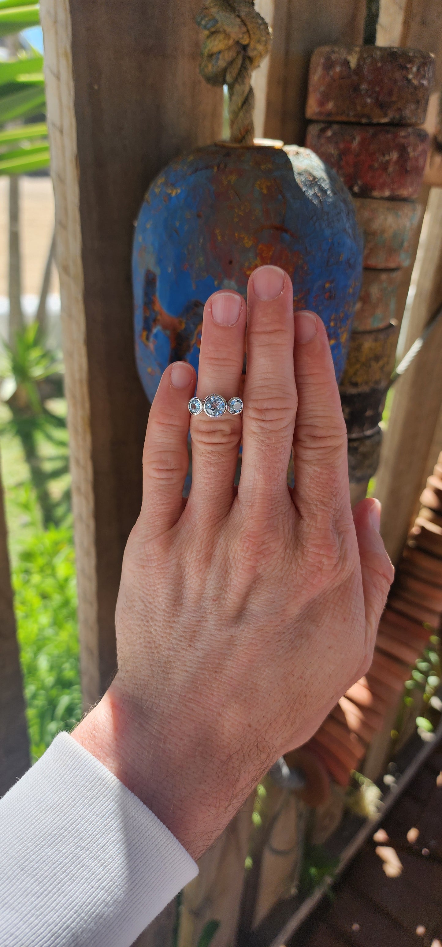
Along the viewing direction, how far away is the rusty blue float?
A. 126.8 cm
B. 54.1 cm
C. 82.8 cm
D. 35.4 cm
Answer: D
camera to point (280, 670) distance pls
A. 70.5 cm
B. 138.4 cm
C. 271.8 cm
D. 35.9 cm
Answer: D
what is distance between the rusty blue float seen at (237, 240) and point (169, 526)
A. 13.7 cm
B. 24.2 cm
C. 7.7 cm
Answer: A
